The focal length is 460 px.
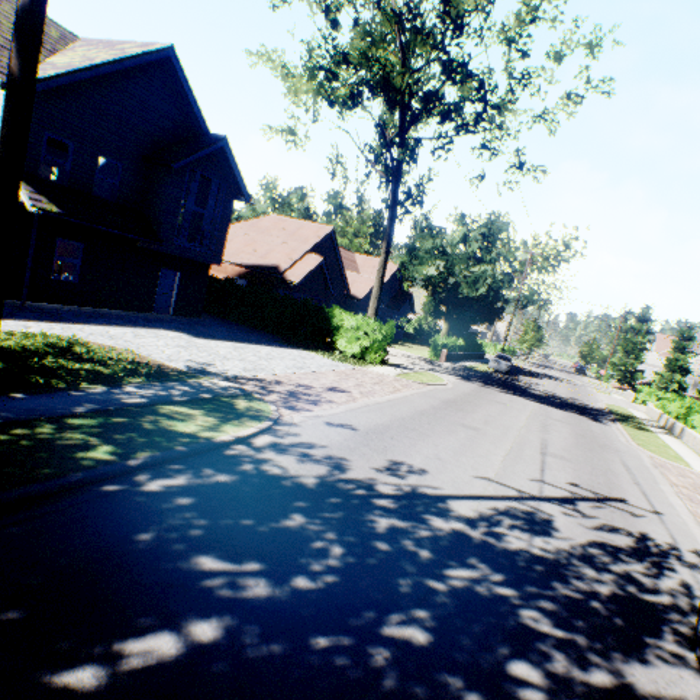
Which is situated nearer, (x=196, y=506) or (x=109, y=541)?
(x=109, y=541)

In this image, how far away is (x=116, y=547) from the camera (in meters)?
5.07

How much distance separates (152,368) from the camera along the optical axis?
42.3 ft

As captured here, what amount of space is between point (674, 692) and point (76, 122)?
74.7 ft

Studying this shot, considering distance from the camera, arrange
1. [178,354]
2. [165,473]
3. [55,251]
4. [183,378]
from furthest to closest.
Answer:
[55,251] → [178,354] → [183,378] → [165,473]

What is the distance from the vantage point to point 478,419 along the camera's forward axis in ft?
54.3

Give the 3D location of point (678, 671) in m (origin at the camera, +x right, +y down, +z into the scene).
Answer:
(3.72, 3.64, 4.79)

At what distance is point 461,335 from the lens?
52859 millimetres

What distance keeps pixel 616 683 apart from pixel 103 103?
903 inches

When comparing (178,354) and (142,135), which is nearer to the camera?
(178,354)

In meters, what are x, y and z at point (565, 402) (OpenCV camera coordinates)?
(14.48, 3.49, 29.75)

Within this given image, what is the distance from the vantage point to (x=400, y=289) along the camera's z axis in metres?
51.6

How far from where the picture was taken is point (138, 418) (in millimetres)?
8698

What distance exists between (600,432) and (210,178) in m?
22.0

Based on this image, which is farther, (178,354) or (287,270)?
(287,270)

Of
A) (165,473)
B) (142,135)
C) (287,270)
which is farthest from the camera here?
(287,270)

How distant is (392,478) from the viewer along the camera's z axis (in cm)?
874

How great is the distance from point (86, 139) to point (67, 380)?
12939 millimetres

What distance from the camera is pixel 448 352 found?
37.2 m

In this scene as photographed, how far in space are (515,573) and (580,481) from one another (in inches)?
253

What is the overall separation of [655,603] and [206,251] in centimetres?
2286

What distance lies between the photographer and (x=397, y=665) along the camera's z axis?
13.5 ft

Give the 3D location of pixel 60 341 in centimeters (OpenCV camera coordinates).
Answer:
(-777, -21, 1331)
